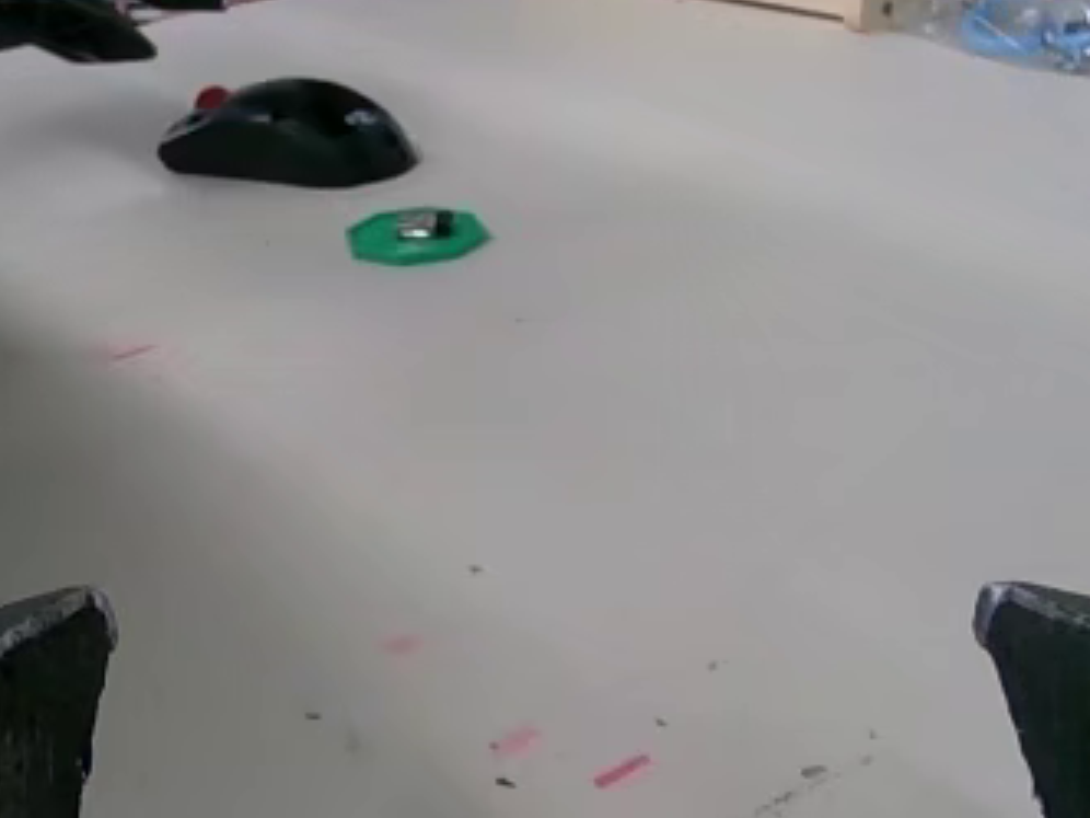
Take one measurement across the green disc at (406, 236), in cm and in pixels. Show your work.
Physical span ≈ 4.8 cm
Edge pixels: (349, 236), (487, 236)
Apparent span = 487 - 349 = 138 px
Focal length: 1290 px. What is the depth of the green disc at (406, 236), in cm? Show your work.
Distance from the camera = focal length × physical span / apparent span = 1290 × 4.8 / 138 = 44.9 cm
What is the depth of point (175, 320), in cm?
41.1
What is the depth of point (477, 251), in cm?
44.8
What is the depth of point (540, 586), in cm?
26.8
